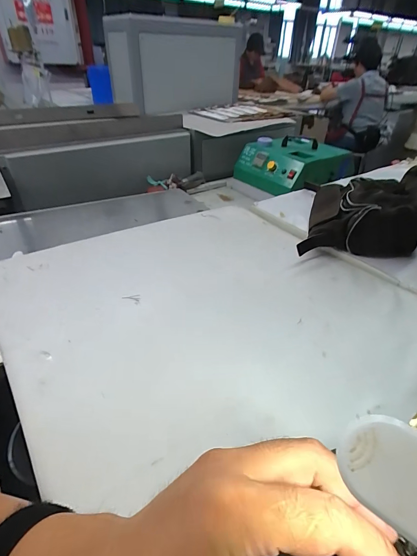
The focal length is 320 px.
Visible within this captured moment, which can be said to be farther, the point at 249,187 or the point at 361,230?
the point at 249,187

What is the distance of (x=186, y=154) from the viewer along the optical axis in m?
1.305

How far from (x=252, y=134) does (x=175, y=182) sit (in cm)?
44.5

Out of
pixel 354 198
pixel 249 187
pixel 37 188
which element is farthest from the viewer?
pixel 249 187

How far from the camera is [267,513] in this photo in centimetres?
12.6

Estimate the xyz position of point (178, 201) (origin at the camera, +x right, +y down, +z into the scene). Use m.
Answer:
(-0.089, -0.224, 0.927)

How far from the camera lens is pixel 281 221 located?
767 millimetres

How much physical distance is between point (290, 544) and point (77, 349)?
14.80 inches

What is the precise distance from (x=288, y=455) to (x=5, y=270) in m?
0.563

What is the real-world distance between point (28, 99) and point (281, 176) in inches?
57.15

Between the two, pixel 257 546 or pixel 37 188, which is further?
pixel 37 188

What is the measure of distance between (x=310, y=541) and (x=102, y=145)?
1.174 meters

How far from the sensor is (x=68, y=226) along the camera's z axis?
2.528 feet

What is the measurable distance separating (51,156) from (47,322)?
793 millimetres

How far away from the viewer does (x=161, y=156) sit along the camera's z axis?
1275mm

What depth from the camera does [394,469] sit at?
7.9 cm

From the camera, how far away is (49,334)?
44.6cm

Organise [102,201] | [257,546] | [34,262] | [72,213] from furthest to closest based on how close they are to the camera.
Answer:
1. [102,201]
2. [72,213]
3. [34,262]
4. [257,546]

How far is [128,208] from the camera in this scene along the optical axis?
34.12 inches

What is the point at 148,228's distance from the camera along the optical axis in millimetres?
690

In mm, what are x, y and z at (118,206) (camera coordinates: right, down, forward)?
(-240, -189, 845)

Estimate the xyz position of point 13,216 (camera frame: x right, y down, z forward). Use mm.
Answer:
(-482, -152, 782)
